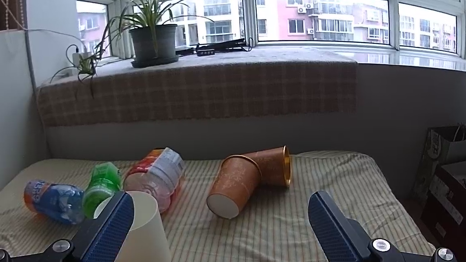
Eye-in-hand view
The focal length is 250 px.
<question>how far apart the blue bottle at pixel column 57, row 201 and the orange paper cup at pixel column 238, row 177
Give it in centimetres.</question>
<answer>28.7</answer>
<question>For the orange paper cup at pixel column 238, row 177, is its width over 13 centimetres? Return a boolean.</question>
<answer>false</answer>
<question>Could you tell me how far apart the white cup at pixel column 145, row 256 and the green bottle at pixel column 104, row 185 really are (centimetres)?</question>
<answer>16.2</answer>
